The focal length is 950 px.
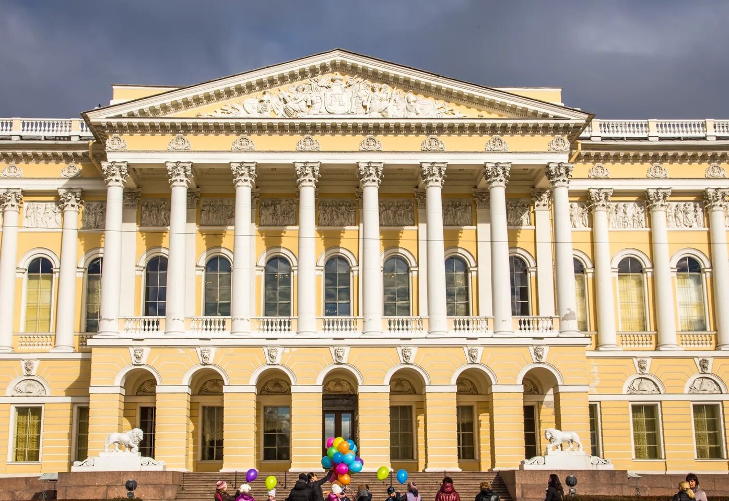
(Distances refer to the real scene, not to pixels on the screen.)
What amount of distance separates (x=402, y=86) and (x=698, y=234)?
54.2 ft

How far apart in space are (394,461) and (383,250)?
9651 mm

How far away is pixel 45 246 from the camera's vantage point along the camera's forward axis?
4516 cm

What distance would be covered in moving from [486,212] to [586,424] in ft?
35.4

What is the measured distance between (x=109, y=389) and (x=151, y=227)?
863 centimetres

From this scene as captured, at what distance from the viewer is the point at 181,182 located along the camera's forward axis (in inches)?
1645

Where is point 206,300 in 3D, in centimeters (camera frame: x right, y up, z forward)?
(-736, -232, 4430)

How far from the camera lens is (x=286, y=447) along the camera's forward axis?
43.0 m

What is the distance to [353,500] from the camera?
24.2m

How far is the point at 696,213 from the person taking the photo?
47118 mm

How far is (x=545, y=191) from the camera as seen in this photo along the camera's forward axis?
148 feet

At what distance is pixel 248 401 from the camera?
1565 inches

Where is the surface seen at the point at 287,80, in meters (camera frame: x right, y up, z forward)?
(-3.42, 7.56, 42.34)

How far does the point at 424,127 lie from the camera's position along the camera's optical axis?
42.4 m

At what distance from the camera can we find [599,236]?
4629 cm

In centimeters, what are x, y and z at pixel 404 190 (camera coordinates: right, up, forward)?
(190, 284, 4511)

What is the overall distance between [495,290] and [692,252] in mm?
11793

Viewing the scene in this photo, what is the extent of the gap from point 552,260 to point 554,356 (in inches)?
220
